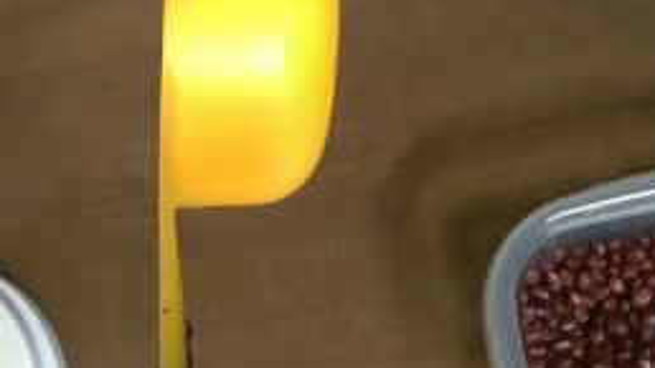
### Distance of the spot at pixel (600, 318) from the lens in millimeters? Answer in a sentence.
Relative to the camera, the spot at pixel (600, 318) sits at a depth of 345 mm.

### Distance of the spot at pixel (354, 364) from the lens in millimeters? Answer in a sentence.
Relative to the camera, the spot at pixel (354, 364) sits at a depth of 391 mm.

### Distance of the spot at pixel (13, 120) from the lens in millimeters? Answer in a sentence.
Relative to the camera, the spot at pixel (13, 120) sits at a depth of 451 mm.

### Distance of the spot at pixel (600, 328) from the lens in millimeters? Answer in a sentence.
Relative to the camera, the spot at pixel (600, 328) sits at a depth of 343 mm.

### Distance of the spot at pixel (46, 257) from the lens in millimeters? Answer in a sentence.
Relative to the camera, the spot at pixel (46, 257) sits at a depth of 426 mm.

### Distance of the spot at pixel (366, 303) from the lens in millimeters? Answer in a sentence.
Relative to the camera, the spot at pixel (366, 303) sits at a depth of 398 mm.

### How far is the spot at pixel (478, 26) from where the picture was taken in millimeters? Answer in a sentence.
The z-distance from the camera to the spot at pixel (478, 26) is 428 mm.

